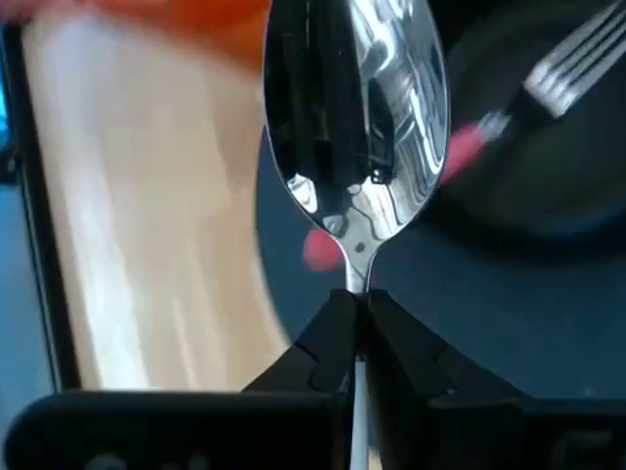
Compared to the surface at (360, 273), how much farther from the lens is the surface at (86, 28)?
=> 33.8cm.
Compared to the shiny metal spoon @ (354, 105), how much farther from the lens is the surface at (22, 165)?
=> 35.9cm.
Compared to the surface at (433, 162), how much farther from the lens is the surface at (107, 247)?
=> 30.7cm.
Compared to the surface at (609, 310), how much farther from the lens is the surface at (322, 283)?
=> 8.3cm.
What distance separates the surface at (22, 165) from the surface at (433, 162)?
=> 49.8cm.
